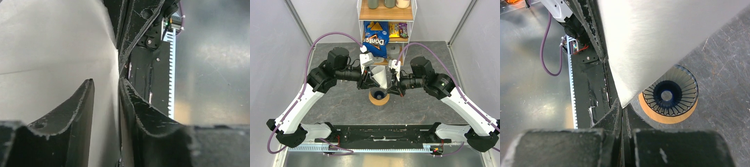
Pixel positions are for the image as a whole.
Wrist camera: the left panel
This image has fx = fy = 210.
Measure the gap from the fingertips to the filter at pixel column 39, row 51. Roughly is fine. Tell me briefly. Answer: Looks like 7 cm.
